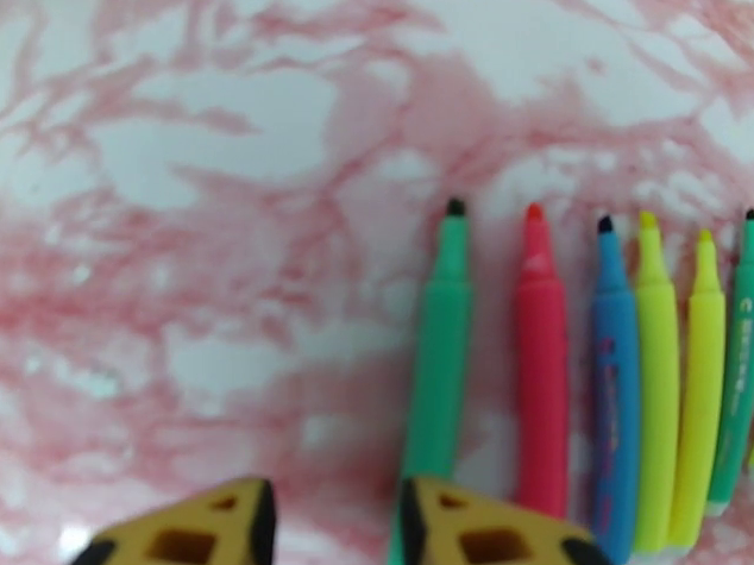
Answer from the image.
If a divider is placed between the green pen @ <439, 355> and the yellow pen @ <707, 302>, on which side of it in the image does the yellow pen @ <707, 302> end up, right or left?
right
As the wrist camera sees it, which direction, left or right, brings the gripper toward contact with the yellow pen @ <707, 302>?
right
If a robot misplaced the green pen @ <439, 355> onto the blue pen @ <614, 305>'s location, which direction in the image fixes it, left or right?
left
